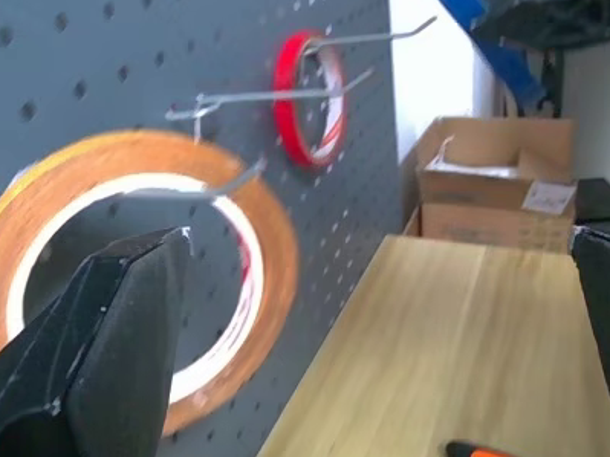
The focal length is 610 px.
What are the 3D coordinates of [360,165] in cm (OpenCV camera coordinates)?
(4.7, -5.3, 50.7)

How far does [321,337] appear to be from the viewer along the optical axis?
468mm

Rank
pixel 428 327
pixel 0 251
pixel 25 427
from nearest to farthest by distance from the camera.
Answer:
pixel 25 427 < pixel 0 251 < pixel 428 327

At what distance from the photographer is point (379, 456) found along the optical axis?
374 millimetres

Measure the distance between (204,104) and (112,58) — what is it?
0.201 ft

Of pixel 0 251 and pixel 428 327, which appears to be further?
pixel 428 327

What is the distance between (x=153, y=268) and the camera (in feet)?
0.289

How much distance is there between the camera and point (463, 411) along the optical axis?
39.6cm

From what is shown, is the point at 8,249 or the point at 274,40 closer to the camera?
the point at 8,249

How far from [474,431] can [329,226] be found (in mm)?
176

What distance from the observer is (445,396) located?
41.0 cm

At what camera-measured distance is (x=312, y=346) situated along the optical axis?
45.3 cm

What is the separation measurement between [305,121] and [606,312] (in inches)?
11.89

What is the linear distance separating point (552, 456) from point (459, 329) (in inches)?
5.02

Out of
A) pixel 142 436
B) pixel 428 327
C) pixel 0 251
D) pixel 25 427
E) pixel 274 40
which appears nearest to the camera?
pixel 25 427

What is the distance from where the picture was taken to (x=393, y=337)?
47.0 centimetres

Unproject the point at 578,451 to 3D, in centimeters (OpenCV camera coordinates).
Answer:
(16.4, 13.4, 36.0)

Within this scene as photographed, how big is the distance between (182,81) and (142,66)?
0.027 meters

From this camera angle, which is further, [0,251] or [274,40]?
[274,40]

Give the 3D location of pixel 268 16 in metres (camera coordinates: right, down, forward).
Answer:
(-0.021, -0.120, 0.334)

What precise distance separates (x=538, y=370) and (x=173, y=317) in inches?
15.02

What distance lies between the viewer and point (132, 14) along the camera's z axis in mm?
240

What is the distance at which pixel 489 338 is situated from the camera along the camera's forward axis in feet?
1.497
